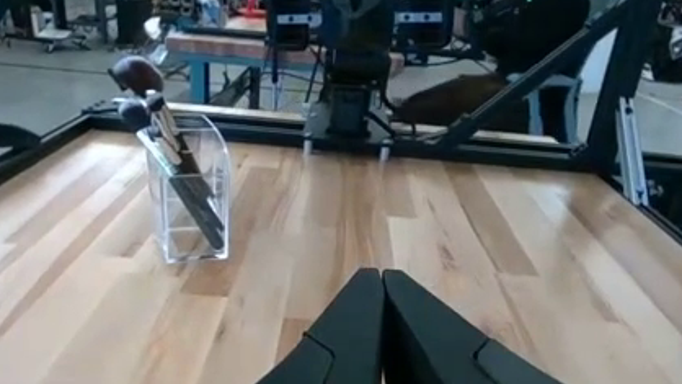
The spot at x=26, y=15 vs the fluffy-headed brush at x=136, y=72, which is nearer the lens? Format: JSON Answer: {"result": "fluffy-headed brush at x=136, y=72"}
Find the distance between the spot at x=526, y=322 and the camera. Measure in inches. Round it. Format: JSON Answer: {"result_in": 16}
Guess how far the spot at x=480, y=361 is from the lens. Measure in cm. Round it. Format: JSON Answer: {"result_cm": 7}
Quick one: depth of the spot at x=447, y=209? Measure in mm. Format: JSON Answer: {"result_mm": 592}
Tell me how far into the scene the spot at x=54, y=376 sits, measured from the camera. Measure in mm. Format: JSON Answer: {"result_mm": 309}
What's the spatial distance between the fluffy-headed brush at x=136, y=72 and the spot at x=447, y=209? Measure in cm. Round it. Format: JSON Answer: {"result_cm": 36}
